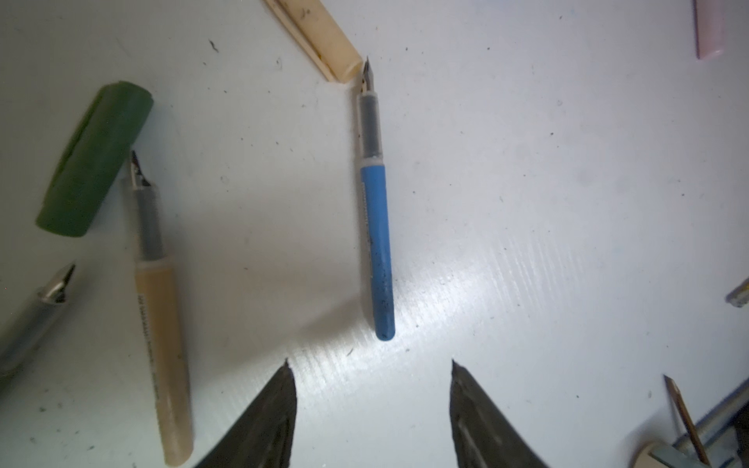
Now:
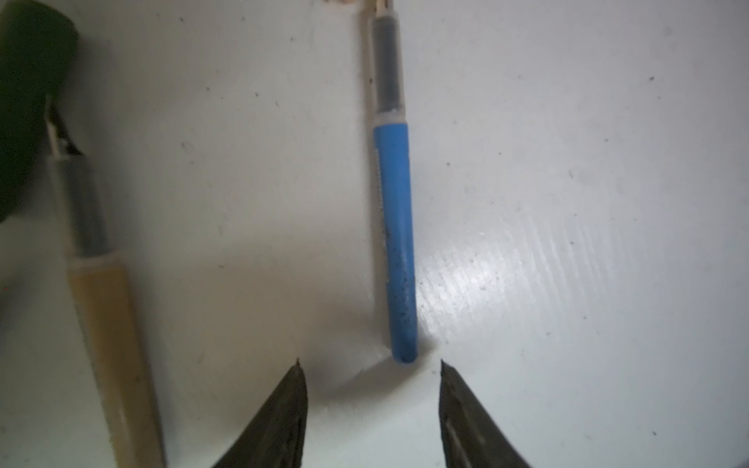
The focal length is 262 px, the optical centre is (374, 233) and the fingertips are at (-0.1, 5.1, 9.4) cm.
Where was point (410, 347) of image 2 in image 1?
[389, 327]
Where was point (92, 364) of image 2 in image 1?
[148, 342]
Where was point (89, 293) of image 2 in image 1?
[149, 288]
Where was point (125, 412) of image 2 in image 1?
[169, 382]
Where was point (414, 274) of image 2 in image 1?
[391, 272]
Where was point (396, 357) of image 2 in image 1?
[378, 335]
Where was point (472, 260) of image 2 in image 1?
[433, 262]
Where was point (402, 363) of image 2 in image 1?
[383, 339]
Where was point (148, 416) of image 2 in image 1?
[184, 388]
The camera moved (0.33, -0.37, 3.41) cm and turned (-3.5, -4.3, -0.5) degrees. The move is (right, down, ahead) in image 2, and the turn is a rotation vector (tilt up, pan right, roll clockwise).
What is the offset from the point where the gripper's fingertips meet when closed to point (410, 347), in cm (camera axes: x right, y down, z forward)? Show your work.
In image 1: (389, 327)
Lens distortion: small
With the camera's turn undone = (389, 327) rotated by (3.5, 4.3, 0.5) degrees = (408, 310)
Parallax in y = 310 - 347 = -37 px
Pixels from centre = 310 - 233 = 77 px
Depth = (focal length * move down - pixels from centre * move ahead) / parallax = (262 * (-0.37) - 77 * 3.41) / (-37) = (-96.94 - 262.57) / (-37) = -359.51 / (-37) = 9.7 cm
Right of the camera: about 1.3 cm
Down from the camera: about 4.0 cm
From the fingertips = (right, down, depth) - fingertips = (1.3, 4.0, 9.7) - (-0.1, 5.1, 9.4) = (1.4, -1.1, 0.3) cm
Between the fingers? maybe
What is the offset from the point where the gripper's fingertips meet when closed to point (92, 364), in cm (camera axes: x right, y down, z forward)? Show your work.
In image 1: (148, 342)
Lens distortion: small
With the camera's turn undone = (148, 342) rotated by (3.5, 4.3, 0.5) degrees = (184, 316)
Parallax in x = 184 - 92 = 92 px
Pixels from centre = 184 - 374 = -190 px
Depth = (focal length * move right - pixels from centre * move ahead) / parallax = (262 * 0.33 - (-190) * 3.41) / 92 = (86.46 - (-647.9)) / 92 = 734.36 / 92 = 8.0 cm
Right of the camera: about -8.6 cm
Down from the camera: about 3.7 cm
From the fingertips = (right, down, depth) - fingertips = (-8.6, 3.7, 8.0) - (-0.1, 5.1, 9.4) = (-8.5, -1.4, -1.4) cm
Between the fingers? no
